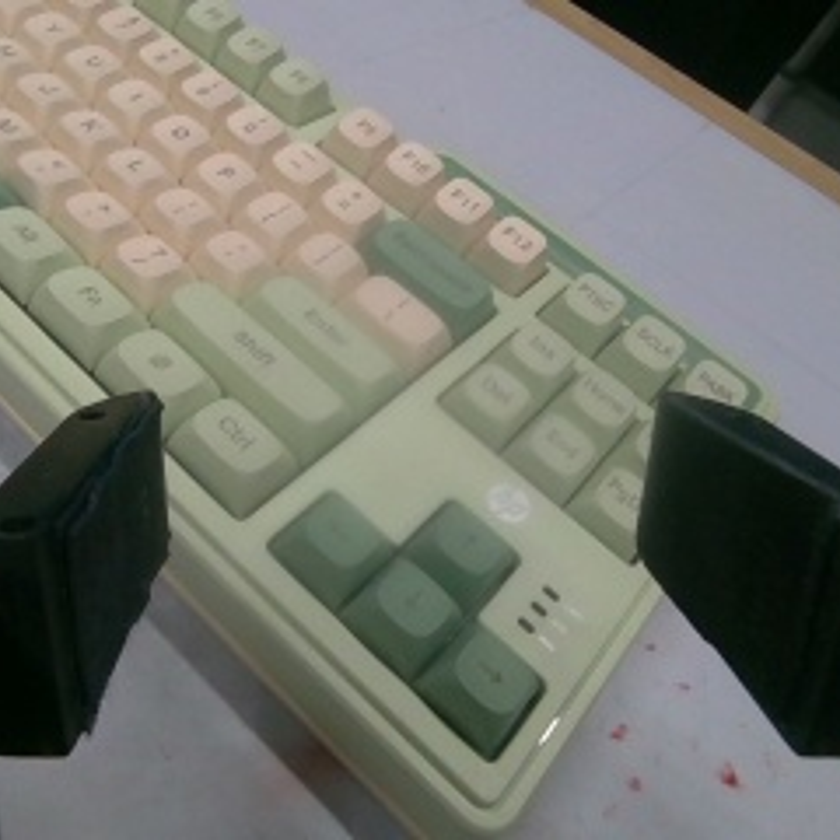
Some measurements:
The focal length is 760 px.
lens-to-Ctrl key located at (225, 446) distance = 6 inches
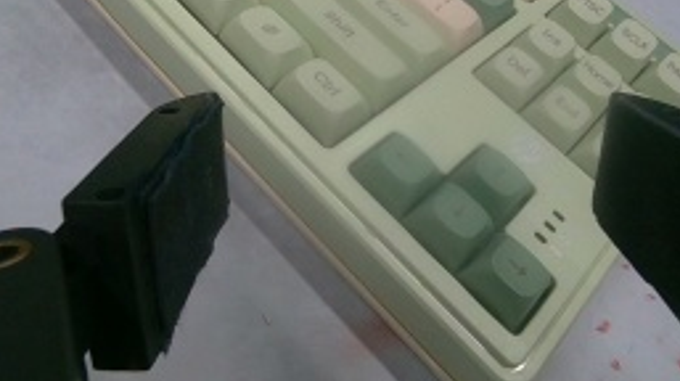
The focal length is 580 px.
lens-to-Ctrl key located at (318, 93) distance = 6 inches
